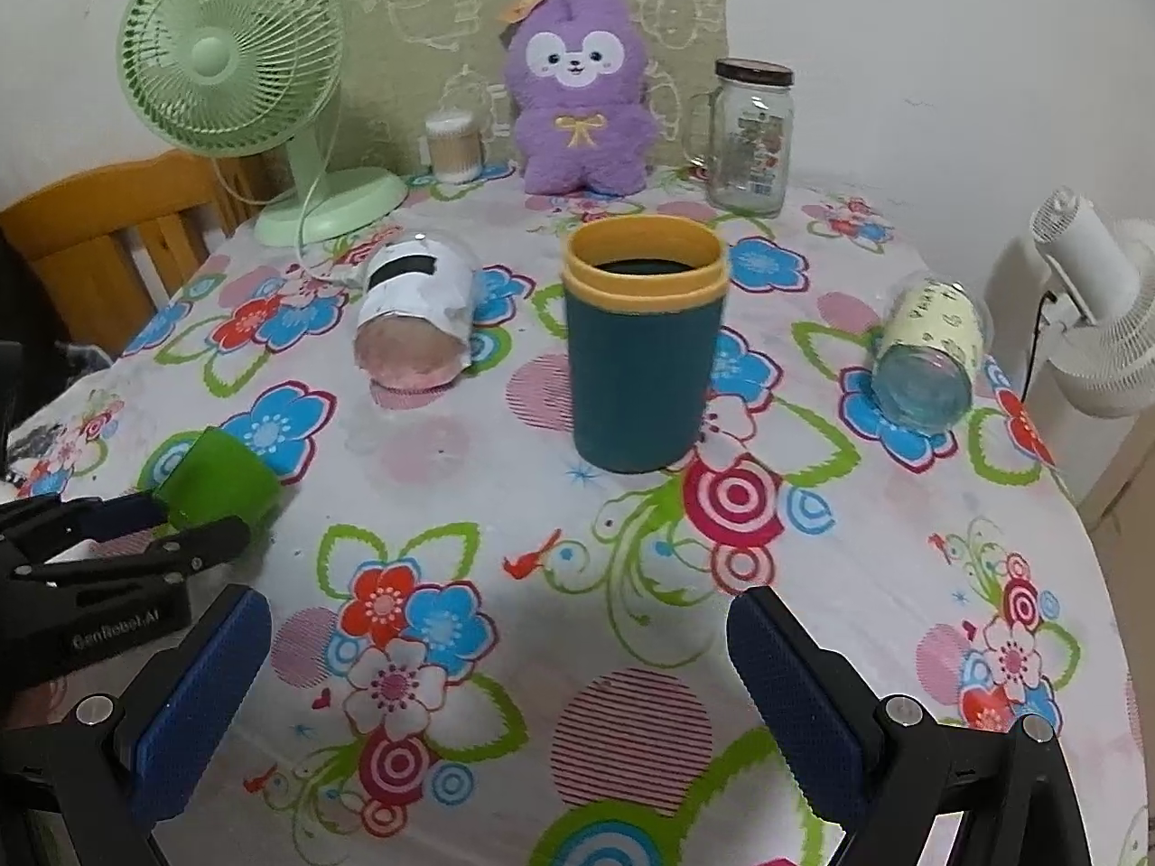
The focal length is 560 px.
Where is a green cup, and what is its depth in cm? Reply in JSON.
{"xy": [645, 281], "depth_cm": 18.3}
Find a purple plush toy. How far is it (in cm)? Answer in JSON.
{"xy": [574, 57], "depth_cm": 42.8}
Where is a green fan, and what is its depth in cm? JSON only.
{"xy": [228, 49], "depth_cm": 32.8}
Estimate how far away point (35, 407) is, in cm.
70.9
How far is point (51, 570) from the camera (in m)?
0.145
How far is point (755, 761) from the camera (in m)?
0.158
